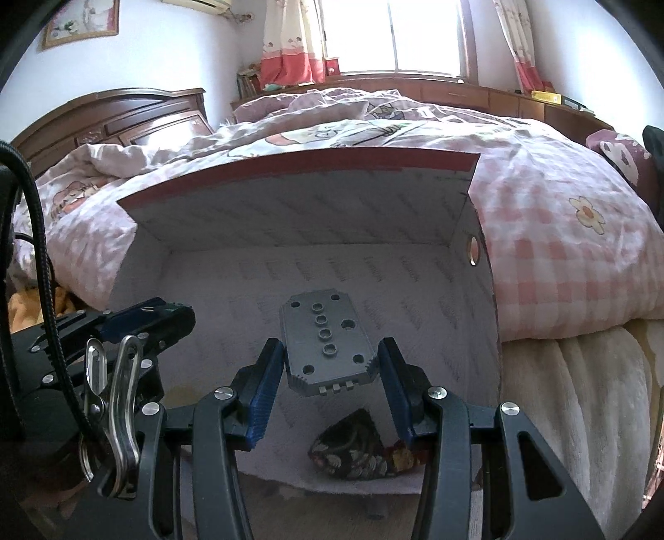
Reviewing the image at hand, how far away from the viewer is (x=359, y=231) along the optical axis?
18.3 cm

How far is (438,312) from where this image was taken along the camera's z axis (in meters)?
0.162

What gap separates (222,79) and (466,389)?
2.573 metres

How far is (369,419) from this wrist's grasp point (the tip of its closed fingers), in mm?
46

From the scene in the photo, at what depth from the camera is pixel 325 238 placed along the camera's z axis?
0.196 meters

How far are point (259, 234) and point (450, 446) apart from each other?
0.190 meters

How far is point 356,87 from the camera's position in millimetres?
1709

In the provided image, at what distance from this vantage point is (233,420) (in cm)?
6.7

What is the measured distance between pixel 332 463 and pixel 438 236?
6.36 inches

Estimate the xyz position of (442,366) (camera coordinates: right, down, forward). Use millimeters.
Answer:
(71, 56, 146)

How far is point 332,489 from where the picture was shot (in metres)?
0.089

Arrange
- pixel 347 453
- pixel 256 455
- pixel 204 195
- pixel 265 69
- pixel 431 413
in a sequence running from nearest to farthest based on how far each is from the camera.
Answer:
1. pixel 431 413
2. pixel 347 453
3. pixel 256 455
4. pixel 204 195
5. pixel 265 69

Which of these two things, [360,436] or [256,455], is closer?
[360,436]

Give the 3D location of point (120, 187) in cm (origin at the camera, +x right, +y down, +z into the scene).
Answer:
(-42.8, -18.5, 36.0)

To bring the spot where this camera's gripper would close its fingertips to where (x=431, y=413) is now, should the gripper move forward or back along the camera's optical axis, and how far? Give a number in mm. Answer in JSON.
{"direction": "back", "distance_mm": 59}

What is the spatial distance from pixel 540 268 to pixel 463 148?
0.156 metres

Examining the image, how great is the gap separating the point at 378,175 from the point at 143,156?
669 millimetres

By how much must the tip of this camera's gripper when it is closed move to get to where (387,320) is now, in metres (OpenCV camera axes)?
(0.036, -0.009, 0.037)

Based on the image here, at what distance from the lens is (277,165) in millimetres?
134

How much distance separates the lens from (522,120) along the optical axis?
0.806 meters

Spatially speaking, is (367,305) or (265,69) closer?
(367,305)

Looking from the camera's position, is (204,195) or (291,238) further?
(291,238)

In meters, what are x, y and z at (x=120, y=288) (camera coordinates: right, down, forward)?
(-0.190, 0.008, 0.171)

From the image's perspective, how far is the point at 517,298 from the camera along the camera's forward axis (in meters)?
0.149

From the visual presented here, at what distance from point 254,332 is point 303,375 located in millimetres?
84

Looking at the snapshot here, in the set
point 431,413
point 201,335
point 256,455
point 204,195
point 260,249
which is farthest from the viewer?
point 260,249

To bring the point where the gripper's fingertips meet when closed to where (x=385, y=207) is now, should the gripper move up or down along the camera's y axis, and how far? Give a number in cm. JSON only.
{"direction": "up", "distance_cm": 8.2}
